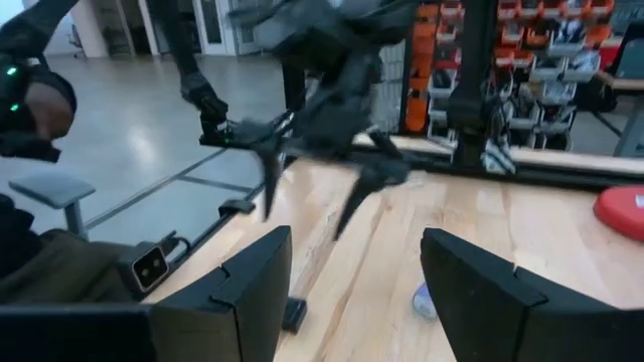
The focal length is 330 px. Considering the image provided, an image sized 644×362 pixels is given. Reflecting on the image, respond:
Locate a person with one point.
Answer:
[40,112]

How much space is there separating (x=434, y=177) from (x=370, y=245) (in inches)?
9.66

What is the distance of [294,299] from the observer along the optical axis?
36.6 centimetres

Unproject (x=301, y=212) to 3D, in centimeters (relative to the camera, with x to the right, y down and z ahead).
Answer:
(-3.7, 4.8, 54.0)

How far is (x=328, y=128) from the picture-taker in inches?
11.40

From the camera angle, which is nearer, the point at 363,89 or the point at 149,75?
the point at 363,89

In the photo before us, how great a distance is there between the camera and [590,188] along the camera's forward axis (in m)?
0.56

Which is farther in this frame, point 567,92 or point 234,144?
point 567,92

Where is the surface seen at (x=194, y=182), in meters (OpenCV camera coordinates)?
(-0.971, -0.007, 2.444)

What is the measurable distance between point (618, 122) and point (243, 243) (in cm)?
381.4

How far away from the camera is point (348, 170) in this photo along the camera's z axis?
666 mm

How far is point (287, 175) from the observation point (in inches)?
26.05

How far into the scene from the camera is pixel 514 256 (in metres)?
0.43

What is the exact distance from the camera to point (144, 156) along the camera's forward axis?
292.6 cm

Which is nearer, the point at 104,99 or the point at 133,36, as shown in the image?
the point at 104,99

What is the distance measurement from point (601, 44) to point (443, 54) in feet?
2.65

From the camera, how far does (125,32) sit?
218.44 inches

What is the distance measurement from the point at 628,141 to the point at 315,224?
8.072ft
